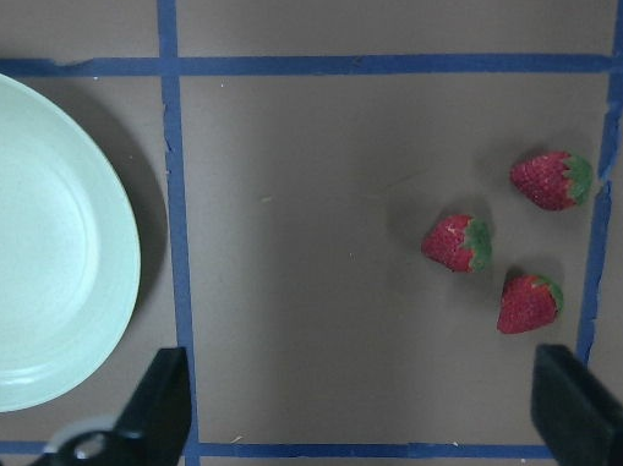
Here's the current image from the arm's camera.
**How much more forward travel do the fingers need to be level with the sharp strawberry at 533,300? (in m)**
That'd be 0.143 m.

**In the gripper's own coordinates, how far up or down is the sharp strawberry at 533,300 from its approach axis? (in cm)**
It's 3.2 cm down.

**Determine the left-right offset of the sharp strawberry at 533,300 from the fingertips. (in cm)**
My estimate is 9.9 cm to the right.

